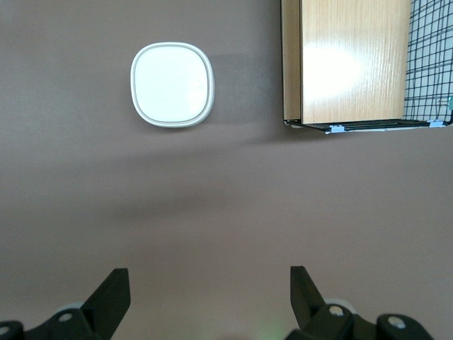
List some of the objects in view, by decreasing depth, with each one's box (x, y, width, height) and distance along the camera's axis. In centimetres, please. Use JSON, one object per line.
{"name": "white plastic container", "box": [131, 42, 83, 86], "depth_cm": 43.1}
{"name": "light wooden box", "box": [281, 0, 130, 125], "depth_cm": 39.7}
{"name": "black wire basket", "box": [286, 0, 167, 133], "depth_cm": 36.7}

